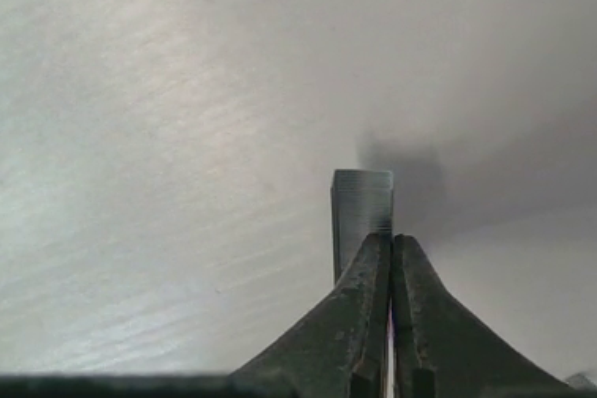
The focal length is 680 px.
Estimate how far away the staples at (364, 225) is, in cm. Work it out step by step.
True size ≈ 1.4 cm
Opposite edges: (331, 227), (391, 225)
Size in pixels = √((391 - 331)² + (227 - 225)²) = 60 px
Distance from the camera = focal length × true size / size in pixels = 680 × 1.4 / 60 = 15.9 cm
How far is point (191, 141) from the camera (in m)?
0.150
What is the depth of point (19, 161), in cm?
15.8
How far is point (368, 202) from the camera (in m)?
0.150
